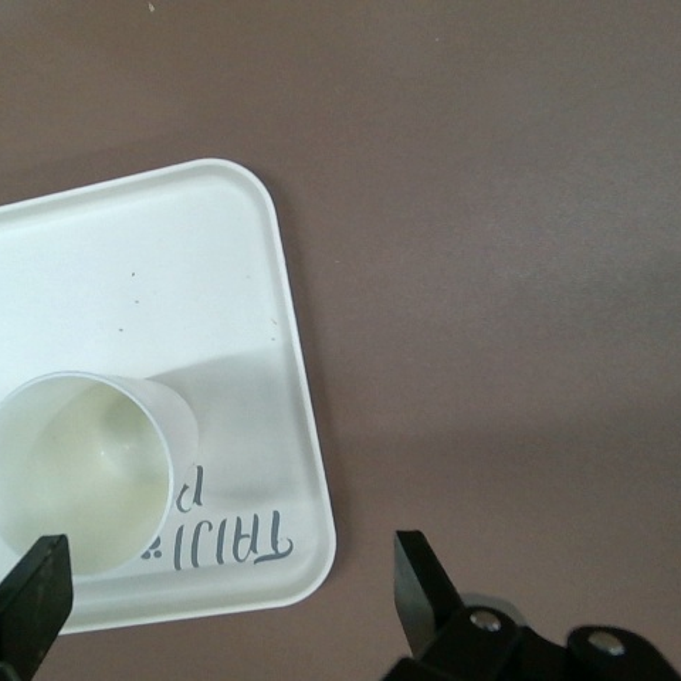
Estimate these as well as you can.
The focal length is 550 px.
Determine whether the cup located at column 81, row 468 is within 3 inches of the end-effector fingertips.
No
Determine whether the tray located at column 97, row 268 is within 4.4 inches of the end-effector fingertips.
No
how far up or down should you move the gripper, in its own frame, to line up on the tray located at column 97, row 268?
Up by 3.3 inches
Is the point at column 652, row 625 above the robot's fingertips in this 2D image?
No
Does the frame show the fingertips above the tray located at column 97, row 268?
No
